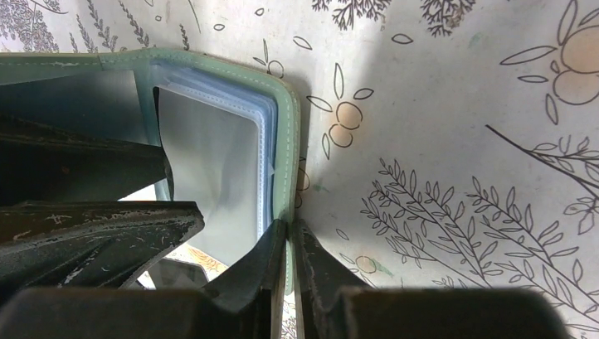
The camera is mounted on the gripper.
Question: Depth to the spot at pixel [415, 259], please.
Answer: About 12.4 cm from the camera.

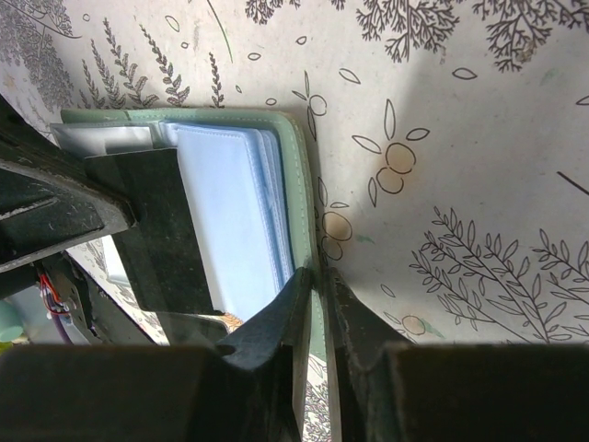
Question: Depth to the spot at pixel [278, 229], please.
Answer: About 14.6 cm from the camera.

